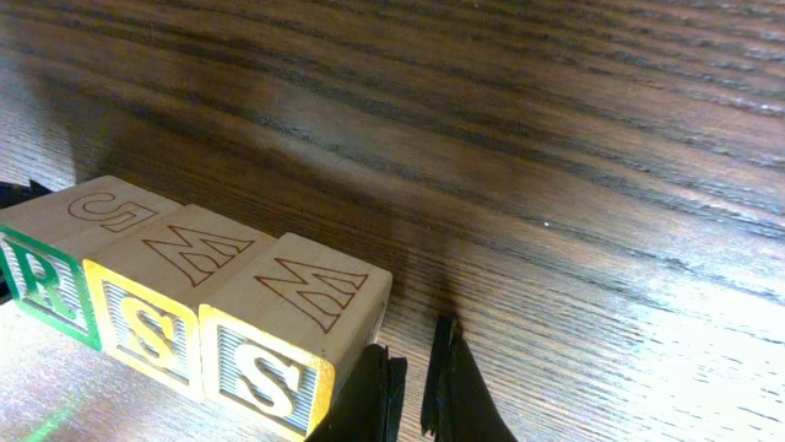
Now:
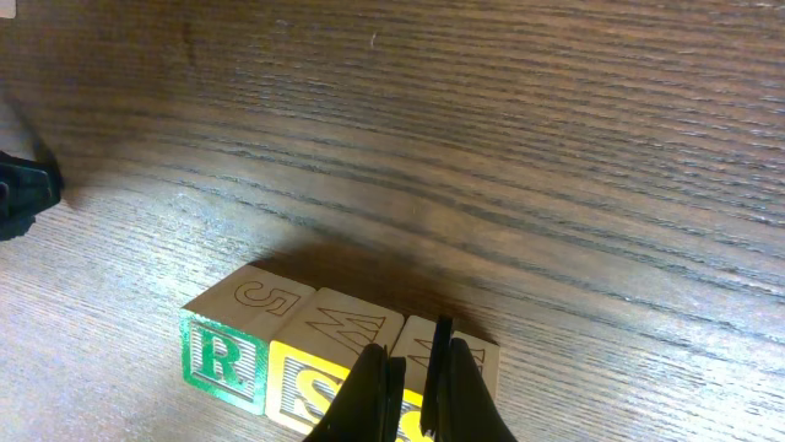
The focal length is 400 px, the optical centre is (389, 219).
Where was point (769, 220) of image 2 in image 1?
[749, 104]
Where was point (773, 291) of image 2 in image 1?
[743, 215]
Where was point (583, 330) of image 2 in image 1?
[491, 266]
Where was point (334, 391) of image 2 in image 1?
[160, 323]
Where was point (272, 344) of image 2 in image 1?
[85, 263]
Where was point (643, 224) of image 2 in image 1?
[568, 113]
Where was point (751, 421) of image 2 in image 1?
[697, 390]
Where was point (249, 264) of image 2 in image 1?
[109, 174]
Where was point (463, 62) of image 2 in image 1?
out of view
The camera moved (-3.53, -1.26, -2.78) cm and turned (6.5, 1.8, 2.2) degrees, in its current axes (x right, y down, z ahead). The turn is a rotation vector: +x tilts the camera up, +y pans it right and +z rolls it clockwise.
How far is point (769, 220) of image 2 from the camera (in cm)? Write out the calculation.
Match in image 1: (749, 104)
Lens distortion: small
Without the rotation = (749, 104) rotated by (-6.5, -1.8, -2.2) degrees = (714, 141)
Parallax in y = 141 - 220 = -79 px
Pixels from centre = 141 - 219 = -78 px
Depth = (focal length * move down - pixels from centre * move ahead) / parallax = (400 * (-1.26) - (-78) * (-2.78)) / (-79) = (-504 - 216.84) / (-79) = -720.84 / (-79) = 9.1 cm
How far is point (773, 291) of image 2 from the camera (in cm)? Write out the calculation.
Match in image 1: (743, 215)
Lens distortion: small
Without the rotation = (743, 215) rotated by (-6.5, -1.8, -2.2) degrees = (723, 247)
Parallax in x = 723 - 773 = -50 px
Pixels from centre = 723 - 389 = 334 px
Depth = (focal length * move right - pixels from centre * move ahead) / parallax = (400 * (-3.53) - 334 * (-2.78)) / (-50) = (-1412 - (-928.52)) / (-50) = -483.48 / (-50) = 9.7 cm
